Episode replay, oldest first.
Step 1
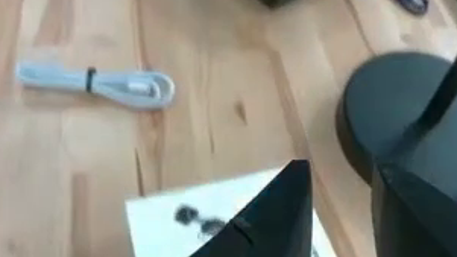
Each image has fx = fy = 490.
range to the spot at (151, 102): 39.9cm.
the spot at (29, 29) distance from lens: 44.3cm.
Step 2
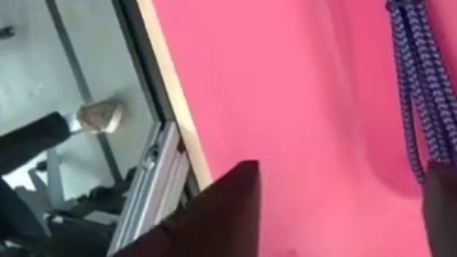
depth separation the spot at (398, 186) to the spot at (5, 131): 258.1cm.
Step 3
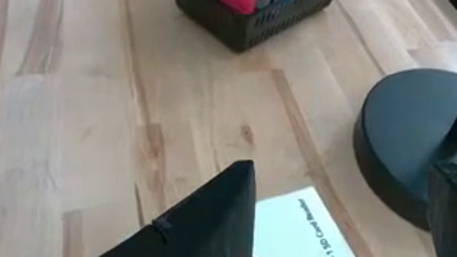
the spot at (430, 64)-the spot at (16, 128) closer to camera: The spot at (16, 128).
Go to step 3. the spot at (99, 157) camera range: 35.3cm.
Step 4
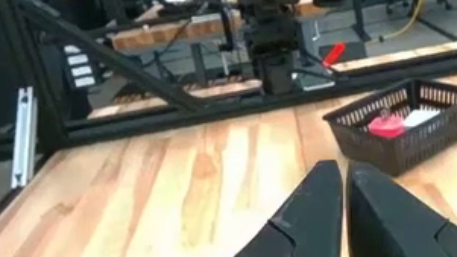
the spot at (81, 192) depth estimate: 64.9cm.
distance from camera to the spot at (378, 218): 7.8cm.
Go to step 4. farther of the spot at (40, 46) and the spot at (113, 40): The spot at (113, 40).
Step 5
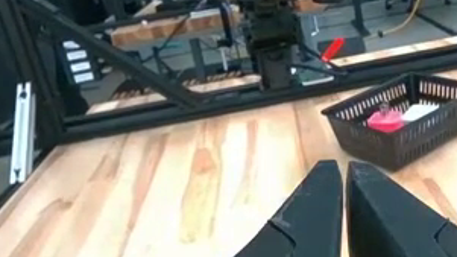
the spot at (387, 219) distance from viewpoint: 7.5cm.
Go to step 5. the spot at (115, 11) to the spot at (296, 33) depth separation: 122.4cm.
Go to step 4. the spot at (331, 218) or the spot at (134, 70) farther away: The spot at (134, 70).
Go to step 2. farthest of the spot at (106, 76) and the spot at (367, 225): The spot at (106, 76).
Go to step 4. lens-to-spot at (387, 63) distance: 80.9cm.
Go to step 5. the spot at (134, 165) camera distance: 67.7cm.
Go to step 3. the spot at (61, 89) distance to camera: 39.4cm.
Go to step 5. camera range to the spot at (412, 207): 7.9cm.
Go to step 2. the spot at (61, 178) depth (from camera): 241.2cm.
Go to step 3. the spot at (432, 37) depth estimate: 47.7cm.
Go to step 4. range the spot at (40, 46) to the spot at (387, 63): 54.2cm.
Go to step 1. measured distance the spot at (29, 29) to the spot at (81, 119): 10.8cm.
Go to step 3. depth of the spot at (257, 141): 37.2cm.
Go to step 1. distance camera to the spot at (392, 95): 39.6cm.
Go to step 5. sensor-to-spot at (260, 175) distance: 56.6cm.
